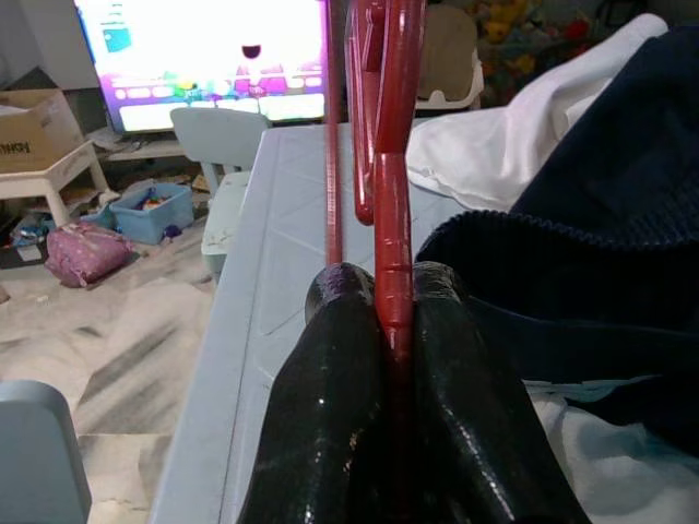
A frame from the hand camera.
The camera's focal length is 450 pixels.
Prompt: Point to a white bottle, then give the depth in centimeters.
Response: Not visible.

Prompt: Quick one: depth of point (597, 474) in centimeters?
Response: 15.7 centimetres.

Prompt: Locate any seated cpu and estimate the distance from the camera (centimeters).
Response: Can't see any seated cpu.

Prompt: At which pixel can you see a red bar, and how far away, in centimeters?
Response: (393, 218), 7.9 centimetres

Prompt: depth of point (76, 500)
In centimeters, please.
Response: 39.7 centimetres.

